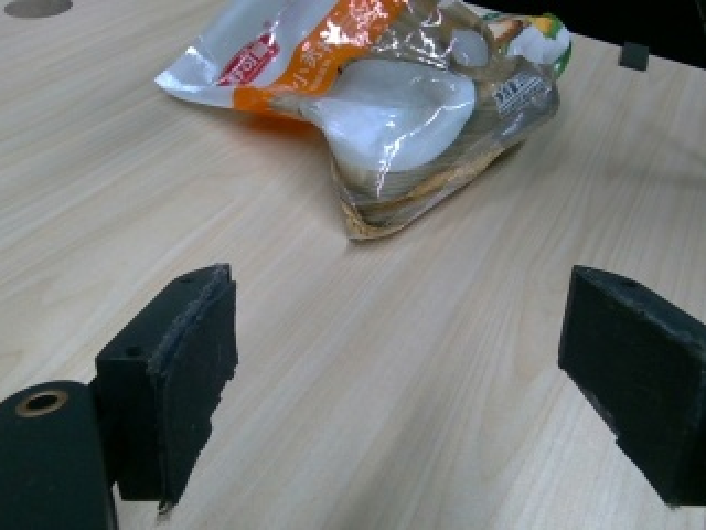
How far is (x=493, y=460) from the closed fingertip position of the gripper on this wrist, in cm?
8.7

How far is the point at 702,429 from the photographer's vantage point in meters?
0.07

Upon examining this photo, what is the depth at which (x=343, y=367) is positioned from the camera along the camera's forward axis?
18.4 centimetres

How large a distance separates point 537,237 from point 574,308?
15.4cm

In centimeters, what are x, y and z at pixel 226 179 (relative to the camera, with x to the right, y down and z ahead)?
(-6.7, -4.5, 25.5)

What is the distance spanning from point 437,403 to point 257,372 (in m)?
0.07

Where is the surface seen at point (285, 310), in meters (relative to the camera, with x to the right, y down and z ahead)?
(-0.028, 0.019, 0.201)

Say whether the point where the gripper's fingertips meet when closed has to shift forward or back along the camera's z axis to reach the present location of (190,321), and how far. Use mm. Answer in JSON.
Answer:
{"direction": "back", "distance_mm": 35}

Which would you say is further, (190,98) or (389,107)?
(190,98)

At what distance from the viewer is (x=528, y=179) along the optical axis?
269 mm

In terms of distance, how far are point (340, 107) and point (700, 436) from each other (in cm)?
20.9

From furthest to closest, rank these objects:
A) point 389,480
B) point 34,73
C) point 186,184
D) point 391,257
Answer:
point 34,73 → point 186,184 → point 391,257 → point 389,480

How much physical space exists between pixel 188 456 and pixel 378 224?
16.5 centimetres

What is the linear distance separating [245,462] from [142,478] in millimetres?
96

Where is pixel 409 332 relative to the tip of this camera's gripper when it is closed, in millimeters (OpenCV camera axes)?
(12, 21, 84)

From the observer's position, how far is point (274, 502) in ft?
0.49

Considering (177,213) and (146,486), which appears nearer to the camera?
(146,486)

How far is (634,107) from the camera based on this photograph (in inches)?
13.06

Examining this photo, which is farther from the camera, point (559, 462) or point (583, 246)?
point (583, 246)

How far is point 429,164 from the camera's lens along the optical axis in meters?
0.23

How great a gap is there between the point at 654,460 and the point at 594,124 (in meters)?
0.29

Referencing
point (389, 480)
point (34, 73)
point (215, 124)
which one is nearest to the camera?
point (389, 480)

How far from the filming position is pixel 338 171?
0.23 metres

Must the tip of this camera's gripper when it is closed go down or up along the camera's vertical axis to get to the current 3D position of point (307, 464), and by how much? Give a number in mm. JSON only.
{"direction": "down", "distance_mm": 60}

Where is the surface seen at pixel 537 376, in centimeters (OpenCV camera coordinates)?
(7.2, 4.4, 18.6)

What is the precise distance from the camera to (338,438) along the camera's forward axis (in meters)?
0.17

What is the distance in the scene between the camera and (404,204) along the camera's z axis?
23.0 cm
